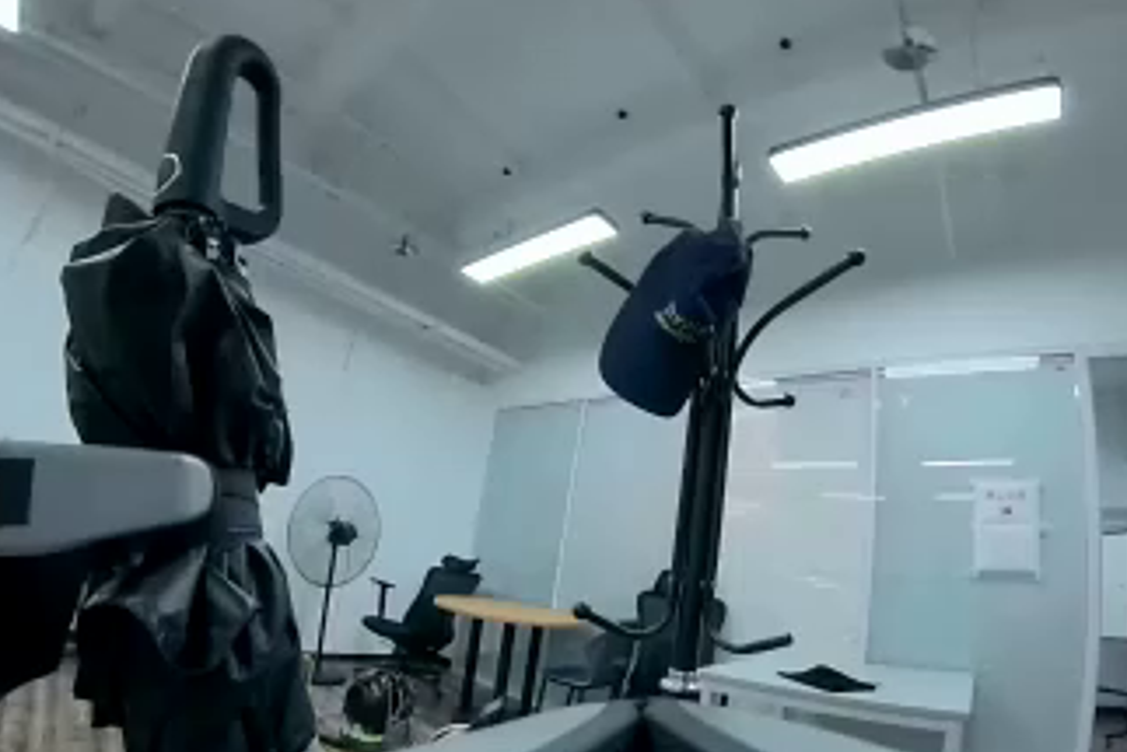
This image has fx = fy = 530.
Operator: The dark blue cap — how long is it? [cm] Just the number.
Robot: 23.1
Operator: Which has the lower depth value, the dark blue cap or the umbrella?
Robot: umbrella
